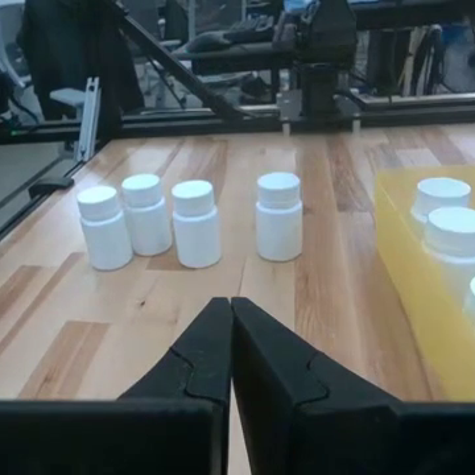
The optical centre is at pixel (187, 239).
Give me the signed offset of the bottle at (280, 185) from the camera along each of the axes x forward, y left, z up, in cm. (35.2, -7.3, 4.5)
